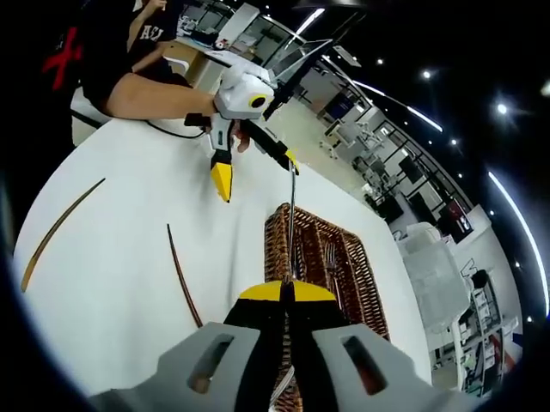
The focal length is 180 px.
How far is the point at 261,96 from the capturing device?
227 millimetres

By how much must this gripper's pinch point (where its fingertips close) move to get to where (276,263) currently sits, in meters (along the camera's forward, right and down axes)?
(0.118, -0.023, 0.034)

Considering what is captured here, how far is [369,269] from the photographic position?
367mm

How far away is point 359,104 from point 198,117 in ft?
20.450

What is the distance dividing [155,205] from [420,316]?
1019mm

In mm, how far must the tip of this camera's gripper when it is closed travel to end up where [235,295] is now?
130

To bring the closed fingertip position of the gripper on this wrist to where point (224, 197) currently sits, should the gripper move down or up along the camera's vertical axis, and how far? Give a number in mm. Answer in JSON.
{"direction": "up", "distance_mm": 58}

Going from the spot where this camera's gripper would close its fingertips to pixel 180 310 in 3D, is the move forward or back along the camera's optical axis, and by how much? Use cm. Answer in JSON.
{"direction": "forward", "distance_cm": 2.2}

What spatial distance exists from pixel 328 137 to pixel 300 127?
1.004 meters

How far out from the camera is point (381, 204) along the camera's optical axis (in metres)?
3.976

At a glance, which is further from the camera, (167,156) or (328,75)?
(328,75)

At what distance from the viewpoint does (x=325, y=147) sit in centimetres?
416.7

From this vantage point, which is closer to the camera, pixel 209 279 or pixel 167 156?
pixel 209 279

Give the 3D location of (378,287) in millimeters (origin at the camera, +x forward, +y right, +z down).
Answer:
(439, 275, 260)

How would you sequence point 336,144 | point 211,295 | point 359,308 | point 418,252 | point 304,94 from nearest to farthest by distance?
point 211,295, point 359,308, point 418,252, point 336,144, point 304,94

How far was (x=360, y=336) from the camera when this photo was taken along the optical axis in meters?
0.049

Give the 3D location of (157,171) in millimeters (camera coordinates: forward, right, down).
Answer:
(239, -205, -46)

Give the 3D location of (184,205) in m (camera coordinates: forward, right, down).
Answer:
(0.241, -0.149, 0.009)

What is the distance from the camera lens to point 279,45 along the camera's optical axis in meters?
4.207

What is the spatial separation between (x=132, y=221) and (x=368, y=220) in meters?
0.781

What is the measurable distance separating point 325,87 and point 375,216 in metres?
5.609

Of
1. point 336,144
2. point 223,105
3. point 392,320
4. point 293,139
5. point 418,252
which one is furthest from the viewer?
point 336,144

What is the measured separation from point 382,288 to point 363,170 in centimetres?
512.9

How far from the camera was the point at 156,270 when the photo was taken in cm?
16.0

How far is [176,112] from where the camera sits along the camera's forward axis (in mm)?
273

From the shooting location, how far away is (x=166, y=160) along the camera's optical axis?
262 mm

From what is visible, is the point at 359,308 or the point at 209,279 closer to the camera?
the point at 209,279
